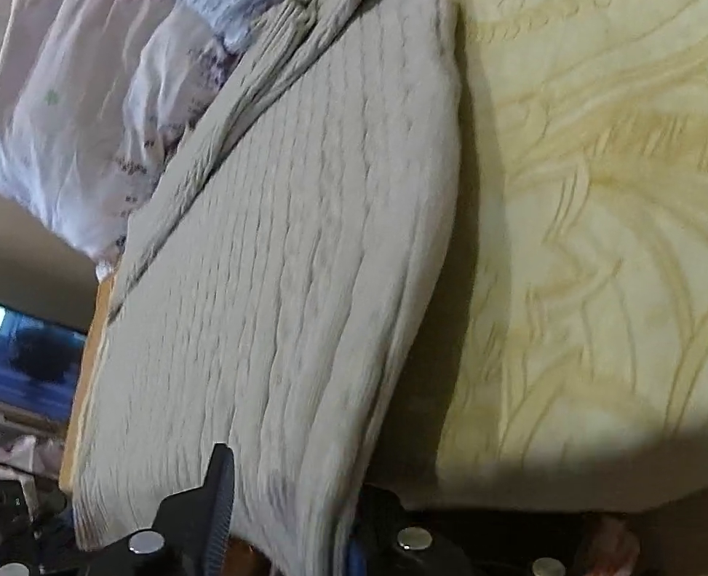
the spot at (x=202, y=247) vs the spot at (x=563, y=474) depth delta (mm) = 208
the spot at (x=482, y=194) depth estimate (mm) = 117
proximity winner the spot at (x=82, y=129) vs the spot at (x=512, y=28) = spot at (x=512, y=28)
the spot at (x=479, y=80) distance from lens (mm) = 133
the spot at (x=479, y=80)–the spot at (x=82, y=129) distance (mm) = 562
